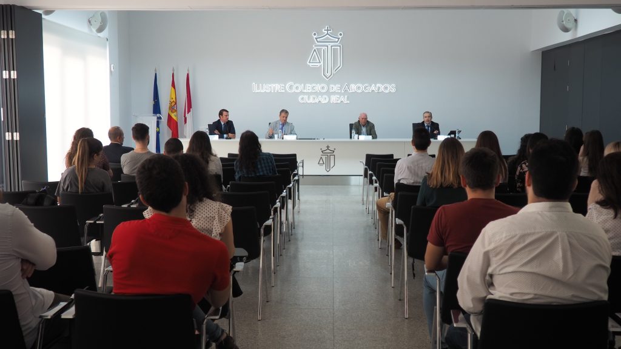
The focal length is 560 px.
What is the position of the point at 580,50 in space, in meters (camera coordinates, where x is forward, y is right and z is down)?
(10.93, 5.25, -2.42)

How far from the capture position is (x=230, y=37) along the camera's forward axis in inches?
499

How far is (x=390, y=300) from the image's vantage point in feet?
13.9

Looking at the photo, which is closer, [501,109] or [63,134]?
[63,134]

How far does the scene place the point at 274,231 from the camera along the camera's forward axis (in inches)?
187

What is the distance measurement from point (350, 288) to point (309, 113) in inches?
339

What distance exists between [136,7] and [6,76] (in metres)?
1.97

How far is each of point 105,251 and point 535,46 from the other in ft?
37.3

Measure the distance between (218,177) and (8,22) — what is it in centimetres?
437

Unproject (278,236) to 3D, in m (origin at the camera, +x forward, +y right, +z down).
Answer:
(5.31, -0.31, 0.59)

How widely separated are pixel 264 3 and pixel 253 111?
4.98 meters

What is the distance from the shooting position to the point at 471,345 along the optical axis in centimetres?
223

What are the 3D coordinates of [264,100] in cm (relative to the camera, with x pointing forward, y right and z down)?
(1278, -104, -169)

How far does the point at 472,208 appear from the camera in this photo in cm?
265

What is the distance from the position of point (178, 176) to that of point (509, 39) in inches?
477

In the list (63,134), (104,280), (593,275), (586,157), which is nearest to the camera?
(593,275)

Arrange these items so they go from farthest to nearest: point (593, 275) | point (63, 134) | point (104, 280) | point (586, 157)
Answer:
point (63, 134) > point (586, 157) > point (104, 280) > point (593, 275)

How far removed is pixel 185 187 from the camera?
219cm

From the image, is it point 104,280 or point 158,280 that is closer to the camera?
point 158,280

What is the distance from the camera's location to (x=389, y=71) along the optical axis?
41.7 feet

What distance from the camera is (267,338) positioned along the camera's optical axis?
354 centimetres

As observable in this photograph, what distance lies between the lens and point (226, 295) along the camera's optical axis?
7.43ft

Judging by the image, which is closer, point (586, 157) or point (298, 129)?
point (586, 157)
